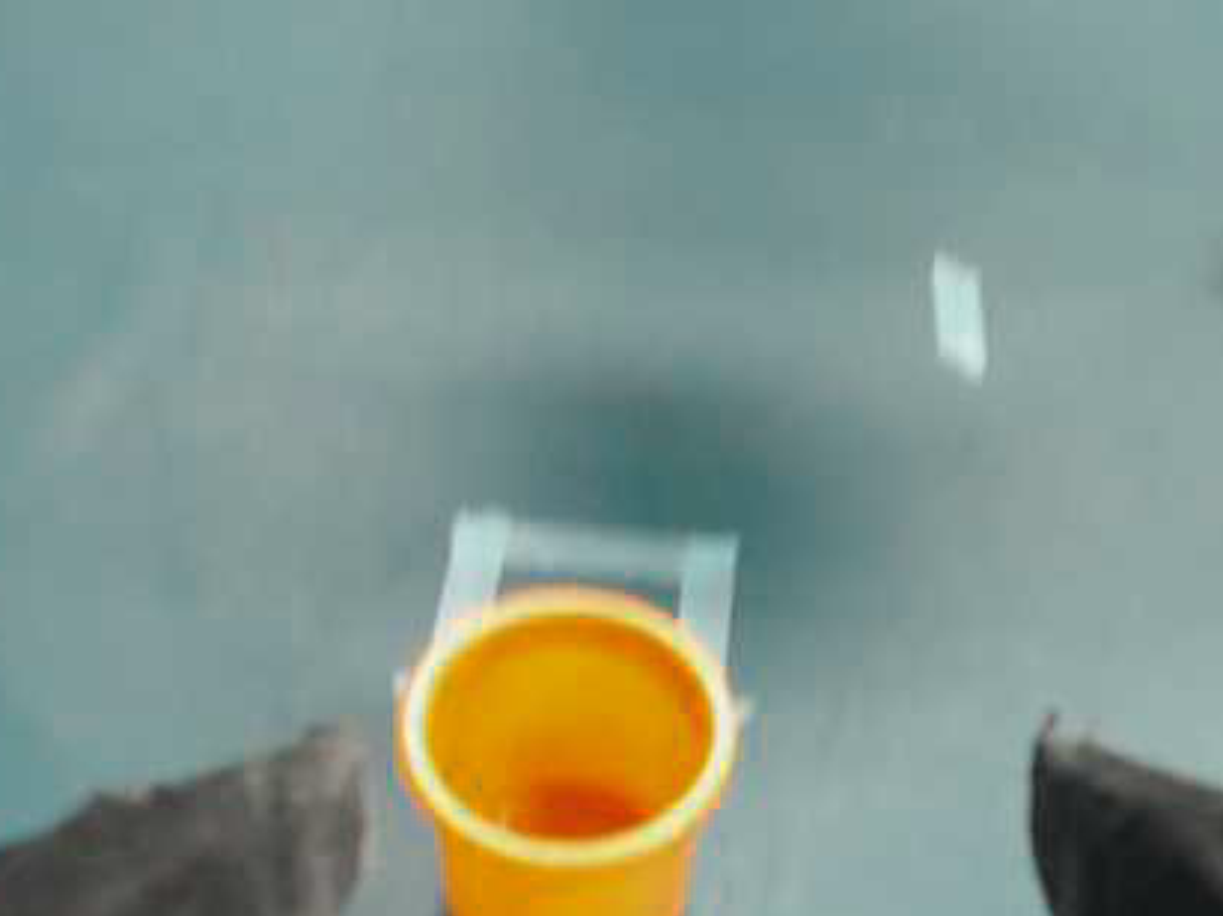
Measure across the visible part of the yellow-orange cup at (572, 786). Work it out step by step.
Actual size ≈ 5.4 cm
Edges: (439, 831), (736, 732)
Size in pixels = √((736 - 439)² + (831 - 732)²) = 313 px
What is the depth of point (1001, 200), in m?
0.528
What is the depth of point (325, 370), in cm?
46.5
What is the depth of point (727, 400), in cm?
47.0
